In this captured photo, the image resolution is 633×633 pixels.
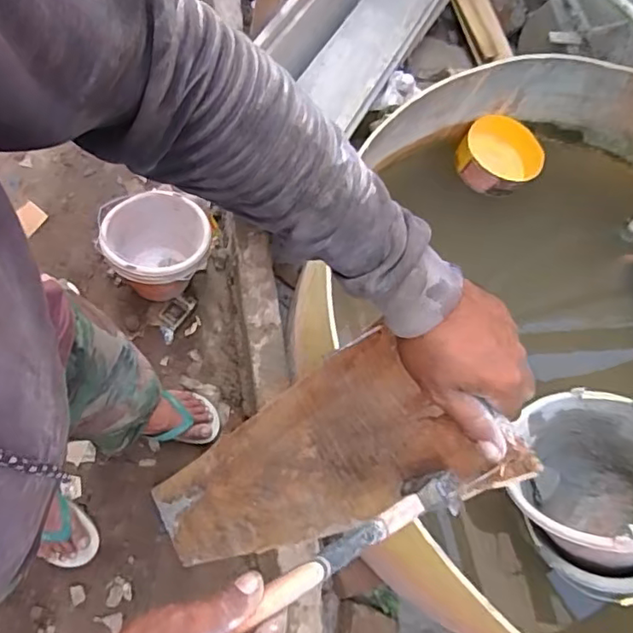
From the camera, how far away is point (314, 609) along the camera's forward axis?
1068 millimetres

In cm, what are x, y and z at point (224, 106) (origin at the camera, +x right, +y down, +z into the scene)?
(-6.0, -13.6, 34.6)

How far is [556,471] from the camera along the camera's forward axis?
1222 millimetres

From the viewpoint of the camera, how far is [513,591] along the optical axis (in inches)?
50.02

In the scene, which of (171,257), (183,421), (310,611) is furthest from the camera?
(171,257)

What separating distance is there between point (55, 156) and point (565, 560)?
56.83 inches

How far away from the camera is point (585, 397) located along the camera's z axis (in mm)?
1122

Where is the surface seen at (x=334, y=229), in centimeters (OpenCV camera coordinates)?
(1.2, -6.4, 40.4)

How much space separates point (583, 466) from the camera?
1224 millimetres

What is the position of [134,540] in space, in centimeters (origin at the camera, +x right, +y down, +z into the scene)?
(-40.9, 48.6, 129.0)

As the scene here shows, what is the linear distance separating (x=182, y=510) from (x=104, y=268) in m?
0.63

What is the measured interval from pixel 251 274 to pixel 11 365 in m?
0.92

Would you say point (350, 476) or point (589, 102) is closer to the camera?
point (350, 476)

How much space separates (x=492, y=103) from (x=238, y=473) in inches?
36.72

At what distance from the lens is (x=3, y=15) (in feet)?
0.71

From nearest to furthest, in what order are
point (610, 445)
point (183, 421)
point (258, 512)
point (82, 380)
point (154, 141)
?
point (154, 141), point (82, 380), point (258, 512), point (610, 445), point (183, 421)

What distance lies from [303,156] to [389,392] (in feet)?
0.88

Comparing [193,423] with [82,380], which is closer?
[82,380]

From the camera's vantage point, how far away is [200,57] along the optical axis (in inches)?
12.47

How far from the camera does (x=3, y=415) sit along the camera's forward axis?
0.30 metres

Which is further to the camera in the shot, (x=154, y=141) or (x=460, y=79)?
(x=460, y=79)

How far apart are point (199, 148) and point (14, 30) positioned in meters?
0.15

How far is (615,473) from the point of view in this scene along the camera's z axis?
120.8 cm
